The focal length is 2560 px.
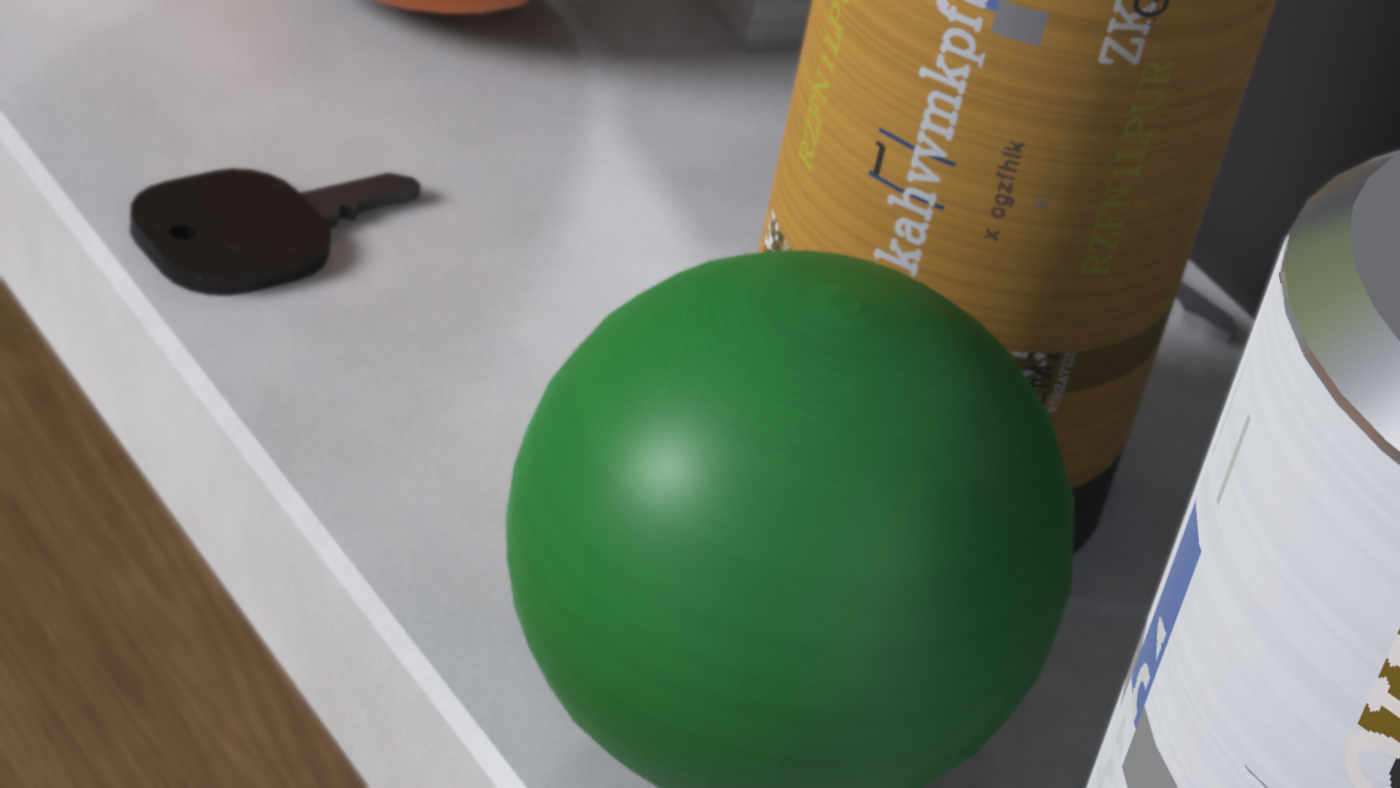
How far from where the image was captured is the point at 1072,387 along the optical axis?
1.102 ft

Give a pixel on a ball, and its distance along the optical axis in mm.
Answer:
(790, 529), 269 mm

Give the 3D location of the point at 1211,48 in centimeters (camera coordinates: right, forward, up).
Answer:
(6.2, 30.9, 4.2)

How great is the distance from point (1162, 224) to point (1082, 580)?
0.058 m

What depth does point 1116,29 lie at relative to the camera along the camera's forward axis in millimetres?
302

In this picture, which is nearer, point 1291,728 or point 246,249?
point 1291,728

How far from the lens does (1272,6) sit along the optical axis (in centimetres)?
31.8

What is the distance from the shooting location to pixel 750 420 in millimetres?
272

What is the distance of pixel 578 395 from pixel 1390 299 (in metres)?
0.112

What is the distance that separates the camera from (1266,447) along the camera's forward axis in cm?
20.2

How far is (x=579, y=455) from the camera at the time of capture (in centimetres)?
28.1

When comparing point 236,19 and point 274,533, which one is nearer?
point 274,533

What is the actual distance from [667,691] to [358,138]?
6.65 inches

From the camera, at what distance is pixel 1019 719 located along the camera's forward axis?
333 millimetres

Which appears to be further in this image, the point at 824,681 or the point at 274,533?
the point at 274,533

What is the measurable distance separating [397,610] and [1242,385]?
14.9 cm

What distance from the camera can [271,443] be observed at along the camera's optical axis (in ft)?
1.157

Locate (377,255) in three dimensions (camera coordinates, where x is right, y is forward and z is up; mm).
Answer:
(-49, 393, 21)
